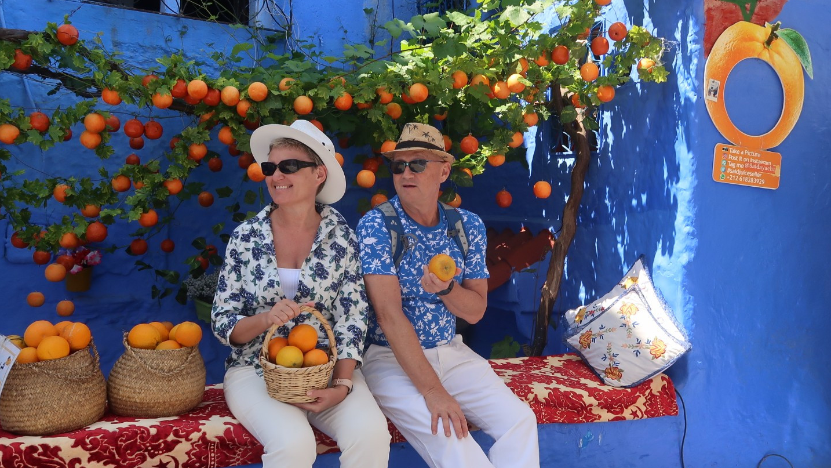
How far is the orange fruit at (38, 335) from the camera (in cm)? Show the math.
Edges: (25, 342), (54, 326)
Physical size: about 12.6 cm
Apparent size = sqrt((54 - 25)^2 + (342 - 326)^2) = 33 px
Focal length: about 730 px
Distance from the camera = focal length * physical size / apparent size = 730 * 12.6 / 33 = 278.7 cm
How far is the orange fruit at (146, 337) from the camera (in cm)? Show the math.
Edges: (127, 337), (161, 337)
Physical size: about 13.4 cm
Apparent size = 161 - 127 = 34 px
Distance from the camera = focal length * physical size / apparent size = 730 * 13.4 / 34 = 287.7 cm
